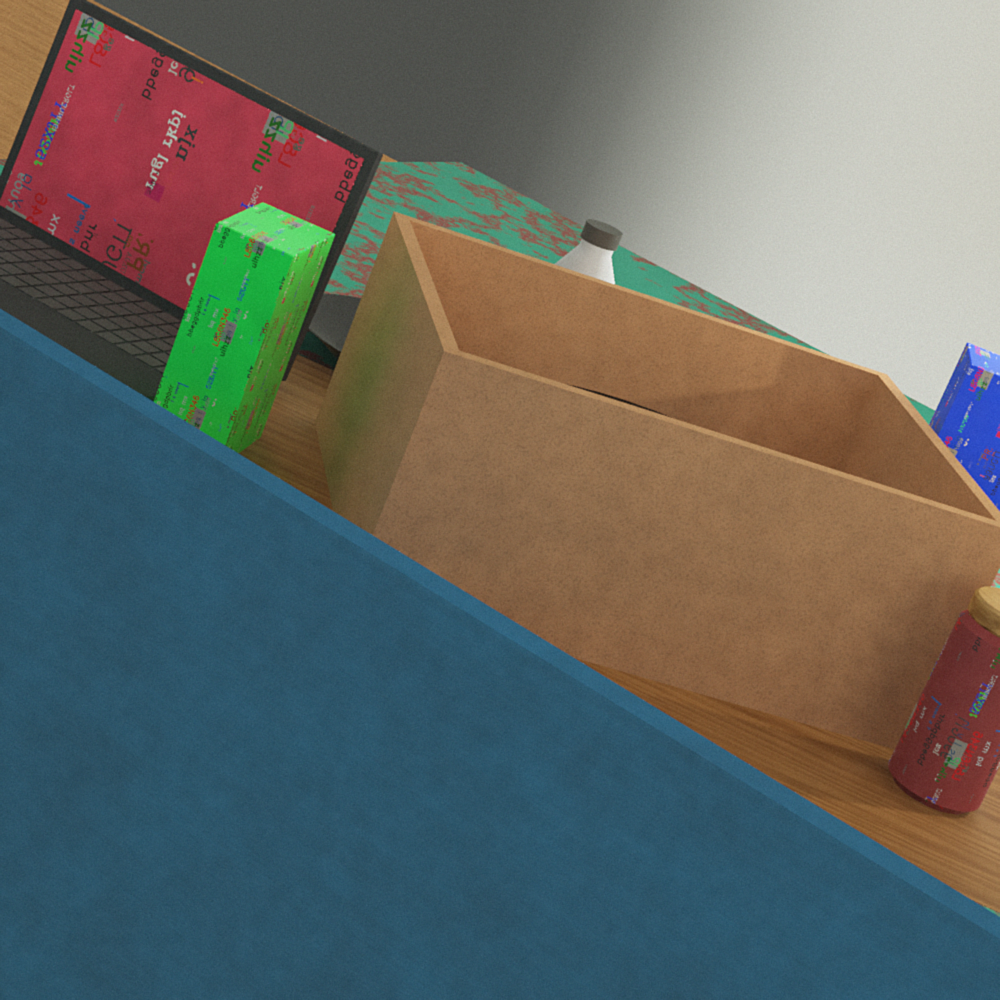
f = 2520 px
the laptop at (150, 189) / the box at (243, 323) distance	1 foot
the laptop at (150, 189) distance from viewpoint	6 feet
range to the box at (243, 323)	5 feet
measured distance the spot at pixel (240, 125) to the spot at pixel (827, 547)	2 feet
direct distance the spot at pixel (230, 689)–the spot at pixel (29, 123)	3 feet
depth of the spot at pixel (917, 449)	6 feet
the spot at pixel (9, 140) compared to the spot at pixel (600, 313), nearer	the spot at pixel (600, 313)
